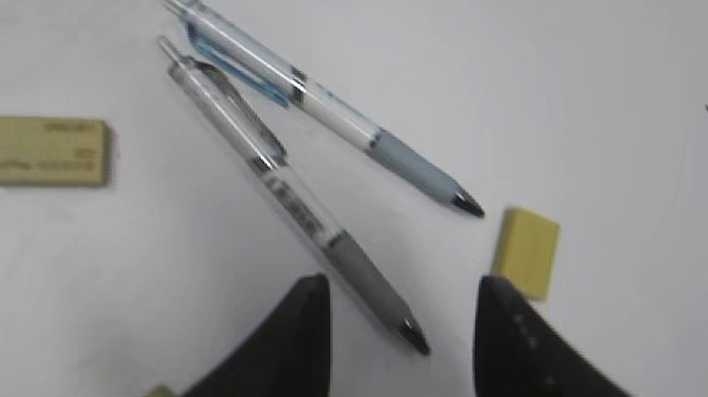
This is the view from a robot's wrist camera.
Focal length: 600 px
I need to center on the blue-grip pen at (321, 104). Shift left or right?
left
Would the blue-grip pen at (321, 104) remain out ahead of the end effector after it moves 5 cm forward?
Yes.
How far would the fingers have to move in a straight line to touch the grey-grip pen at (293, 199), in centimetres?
10.9
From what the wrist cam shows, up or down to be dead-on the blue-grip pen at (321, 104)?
up
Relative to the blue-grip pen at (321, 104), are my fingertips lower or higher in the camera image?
Lower.
